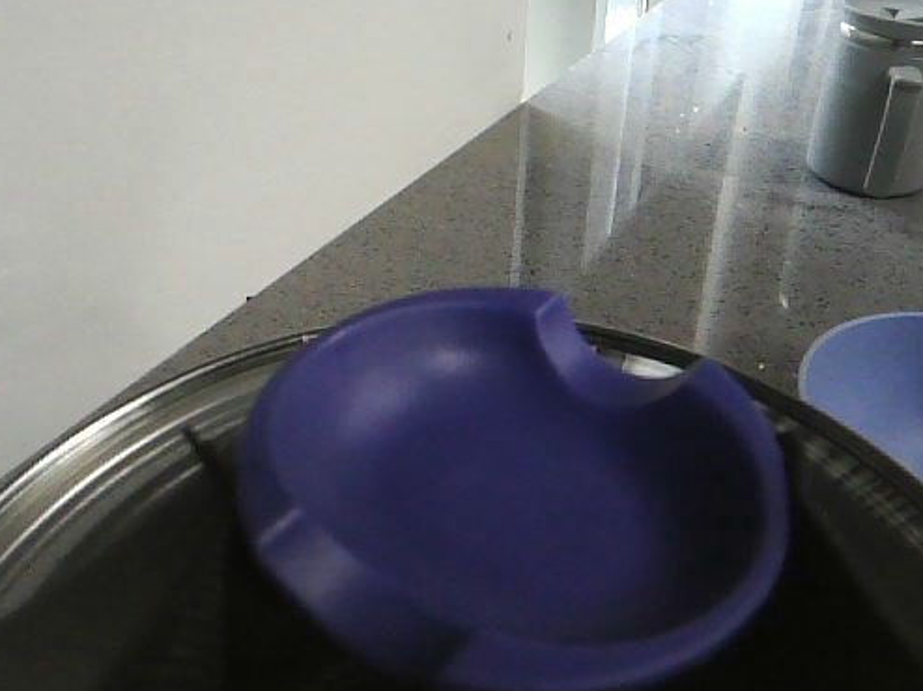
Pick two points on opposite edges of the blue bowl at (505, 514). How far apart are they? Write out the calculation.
Actual size ≈ 5.9 cm
Edge pixels: (240, 493), (785, 493)
Size in pixels = 785 - 240 = 545 px
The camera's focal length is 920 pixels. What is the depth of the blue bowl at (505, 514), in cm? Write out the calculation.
Distance = focal length · actual size / size in pixels = 920 · 5.9 / 545 = 10.0 cm
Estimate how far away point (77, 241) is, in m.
0.367
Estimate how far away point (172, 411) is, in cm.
16.4
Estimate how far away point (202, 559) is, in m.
0.096
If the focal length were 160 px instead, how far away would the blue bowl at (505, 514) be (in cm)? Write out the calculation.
Distance = focal length · actual size / size in pixels = 160 · 5.9 / 545 = 1.7 cm
